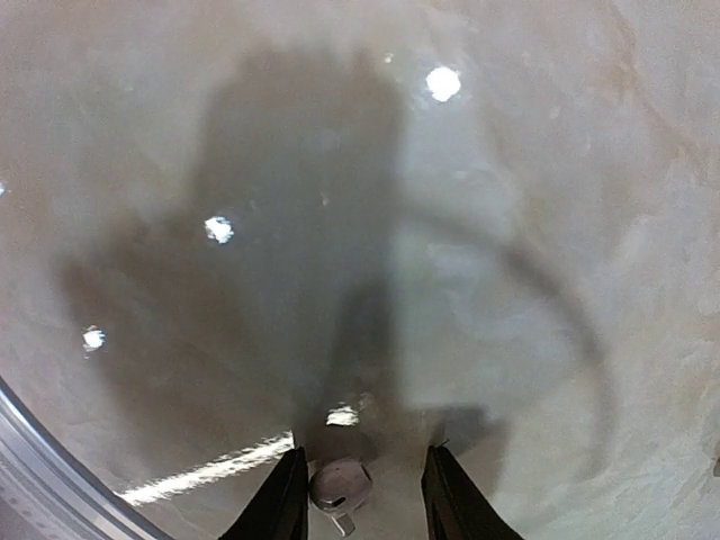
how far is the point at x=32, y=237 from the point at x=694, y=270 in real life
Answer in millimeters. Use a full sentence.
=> Going straight from the point at x=694, y=270 to the point at x=32, y=237 covers 173 mm.
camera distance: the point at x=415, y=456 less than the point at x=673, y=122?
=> Nope
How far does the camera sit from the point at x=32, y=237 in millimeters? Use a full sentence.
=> Looking through the camera, the point at x=32, y=237 is about 75 mm away.
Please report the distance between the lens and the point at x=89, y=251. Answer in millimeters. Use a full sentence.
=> Seen from the camera, the point at x=89, y=251 lies at a depth of 76 mm.
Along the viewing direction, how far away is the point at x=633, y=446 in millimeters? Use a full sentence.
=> From where the picture was taken, the point at x=633, y=446 is about 95 mm away.
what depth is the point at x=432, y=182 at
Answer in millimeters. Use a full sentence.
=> The depth of the point at x=432, y=182 is 69 mm.
